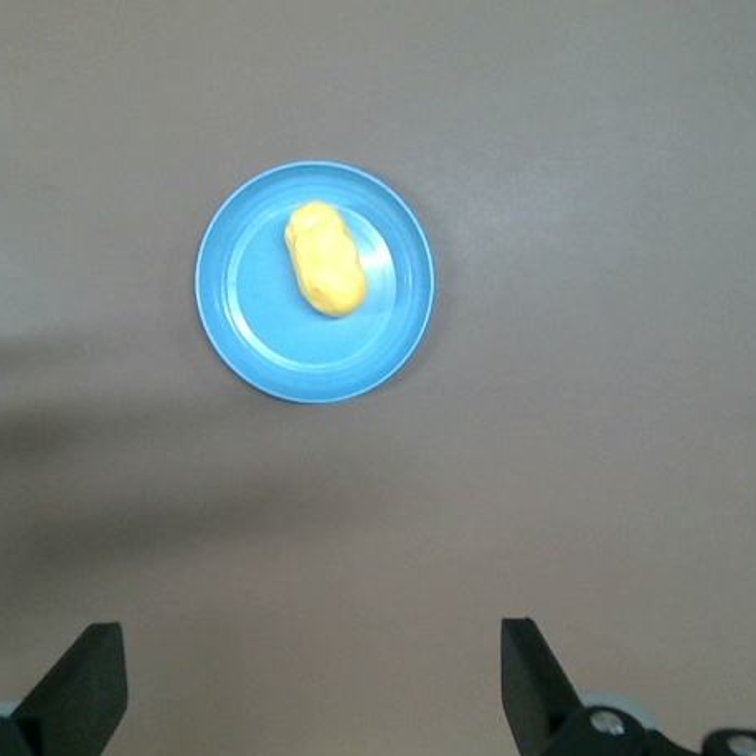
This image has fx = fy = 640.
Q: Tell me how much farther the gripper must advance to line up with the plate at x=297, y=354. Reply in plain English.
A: About 39.8 centimetres.
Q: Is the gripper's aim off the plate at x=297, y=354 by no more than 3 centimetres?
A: no
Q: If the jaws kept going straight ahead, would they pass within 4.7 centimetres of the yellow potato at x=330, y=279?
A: no
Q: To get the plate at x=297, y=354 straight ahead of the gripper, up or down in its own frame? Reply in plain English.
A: Move the gripper up.
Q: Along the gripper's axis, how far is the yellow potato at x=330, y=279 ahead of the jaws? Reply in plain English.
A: Close to 35.5 centimetres.
